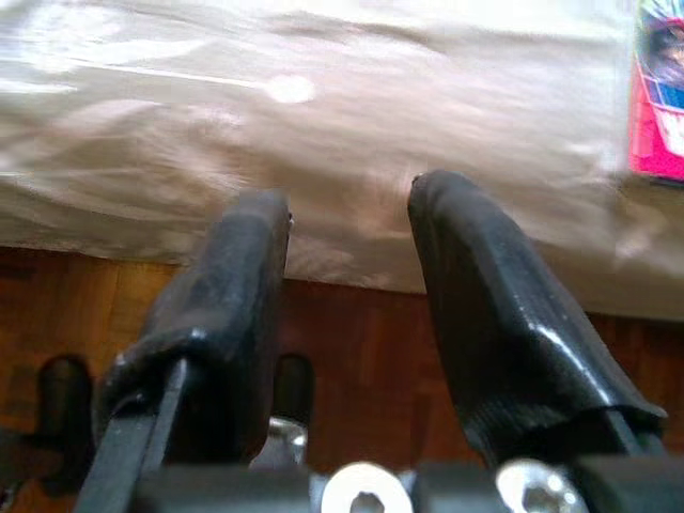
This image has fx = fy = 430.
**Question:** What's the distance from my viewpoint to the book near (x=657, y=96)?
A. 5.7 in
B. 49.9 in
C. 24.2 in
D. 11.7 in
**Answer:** D.

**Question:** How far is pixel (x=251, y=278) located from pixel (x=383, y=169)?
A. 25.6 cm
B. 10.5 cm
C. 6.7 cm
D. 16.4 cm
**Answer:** A.

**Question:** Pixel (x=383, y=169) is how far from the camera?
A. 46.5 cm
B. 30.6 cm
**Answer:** B.

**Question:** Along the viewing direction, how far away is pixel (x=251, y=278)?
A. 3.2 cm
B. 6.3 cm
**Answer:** B.

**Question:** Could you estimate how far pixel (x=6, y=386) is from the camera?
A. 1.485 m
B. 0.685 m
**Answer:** B.

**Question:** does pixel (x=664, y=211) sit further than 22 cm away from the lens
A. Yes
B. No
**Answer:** A.

